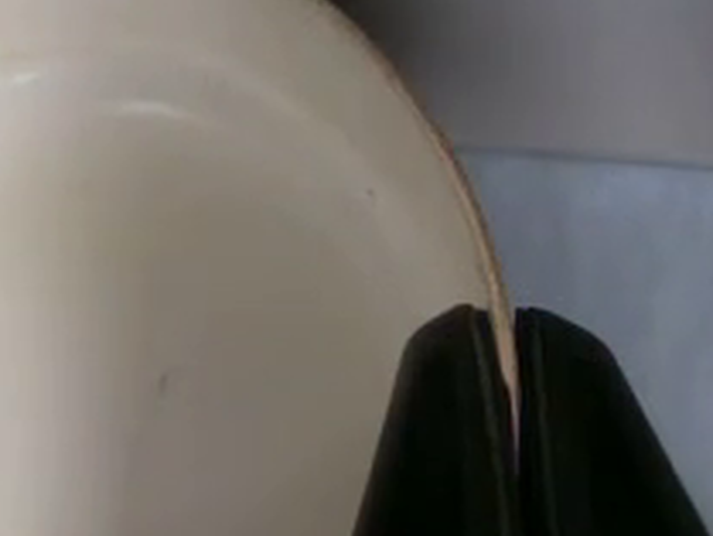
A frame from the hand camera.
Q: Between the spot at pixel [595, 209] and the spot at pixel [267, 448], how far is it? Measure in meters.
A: Estimated: 0.66 m.
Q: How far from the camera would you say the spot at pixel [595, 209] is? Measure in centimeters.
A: About 80 cm from the camera.
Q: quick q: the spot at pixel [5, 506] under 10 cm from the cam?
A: Nope
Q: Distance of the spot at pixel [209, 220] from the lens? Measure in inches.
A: The camera is 7 in from the spot at pixel [209, 220].
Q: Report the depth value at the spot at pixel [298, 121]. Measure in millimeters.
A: Depth: 163 mm.
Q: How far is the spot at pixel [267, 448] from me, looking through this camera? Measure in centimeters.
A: Roughly 16 cm from the viewpoint.
